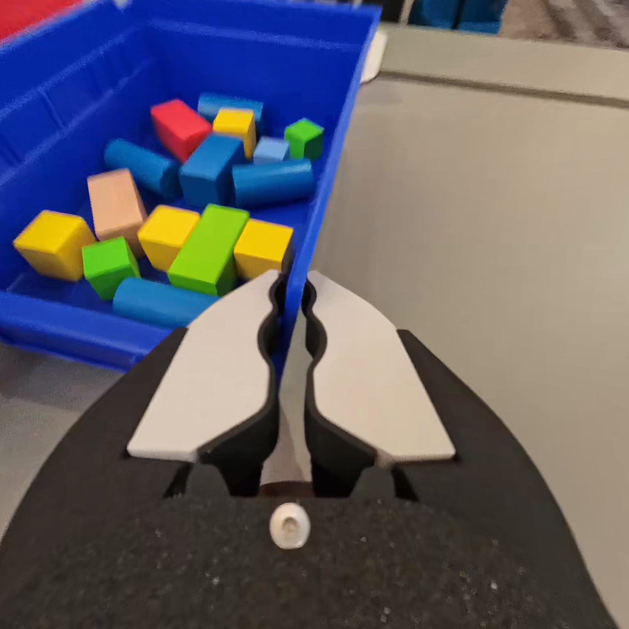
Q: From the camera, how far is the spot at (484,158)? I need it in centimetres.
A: 32.7
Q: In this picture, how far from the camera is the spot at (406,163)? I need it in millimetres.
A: 316
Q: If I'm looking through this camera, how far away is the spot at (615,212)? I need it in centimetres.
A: 29.8
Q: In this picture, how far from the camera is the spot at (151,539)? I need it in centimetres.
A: 4.8
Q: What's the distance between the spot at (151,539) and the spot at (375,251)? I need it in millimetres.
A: 234
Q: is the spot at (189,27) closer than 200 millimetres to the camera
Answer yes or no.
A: no
